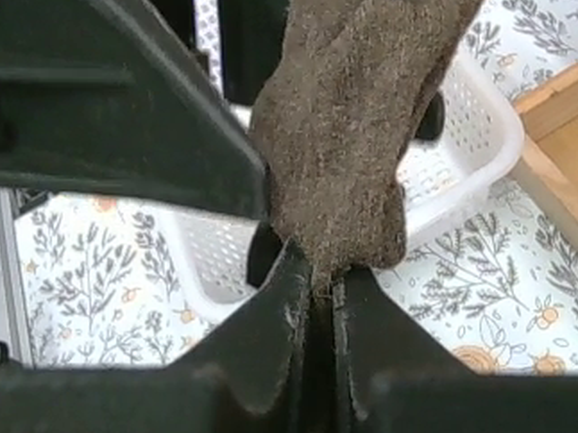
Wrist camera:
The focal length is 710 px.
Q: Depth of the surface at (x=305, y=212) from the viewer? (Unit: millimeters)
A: 127 millimeters.
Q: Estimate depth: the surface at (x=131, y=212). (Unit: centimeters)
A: Close to 70.7 centimeters.
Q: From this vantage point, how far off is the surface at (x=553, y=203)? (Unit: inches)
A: 19.8 inches or so.
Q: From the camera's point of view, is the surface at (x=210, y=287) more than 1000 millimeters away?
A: no
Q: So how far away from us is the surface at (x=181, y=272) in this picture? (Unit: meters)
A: Around 0.510 meters.
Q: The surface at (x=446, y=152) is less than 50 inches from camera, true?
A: yes
